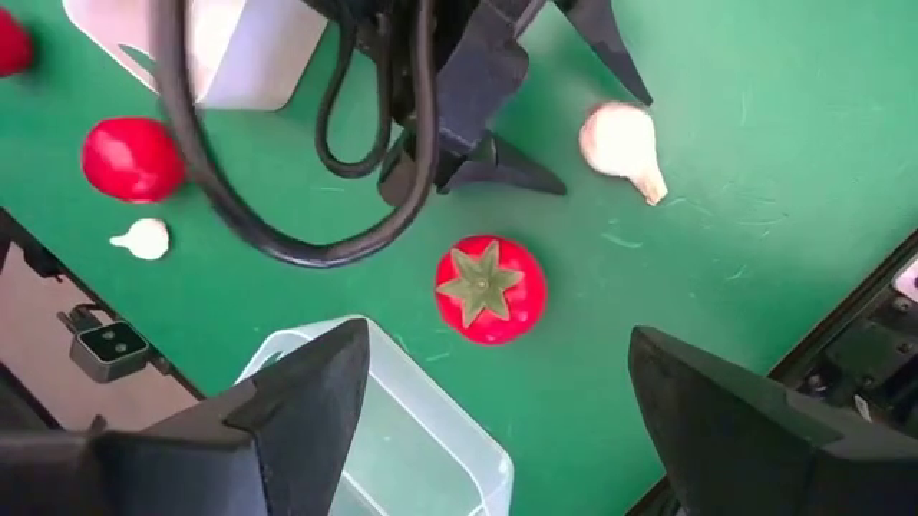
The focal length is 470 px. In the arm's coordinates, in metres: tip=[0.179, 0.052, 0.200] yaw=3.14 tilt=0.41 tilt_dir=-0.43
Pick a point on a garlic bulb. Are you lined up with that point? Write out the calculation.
Garlic bulb: pixel (617, 134)
Spot straight below the gripper: (595, 233)
Offset right in the picture ≈ 0.012 m
Offset up in the picture ≈ 0.059 m
Picture right, in the arm's axes = (cos(yaw), sin(yaw)) = (cos(3.14), sin(3.14)) = (-1.000, 0.002)
Picture up, in the arm's axes = (-sin(yaw), cos(yaw)) = (-0.002, -1.000)
Move = offset right × picture right + offset up × picture up = 0.012 × (-1.000, 0.002) + 0.059 × (-0.002, -1.000) = (-0.012, -0.059) m
New position = tip + move = (0.179, 0.052) + (-0.012, -0.059) = (0.167, -0.007) m
Length of the move = √((-0.012)² + (-0.059)²) = 0.060 m
Lined up (within 0.02 m)? 0.060 ≥ 0.02, so no
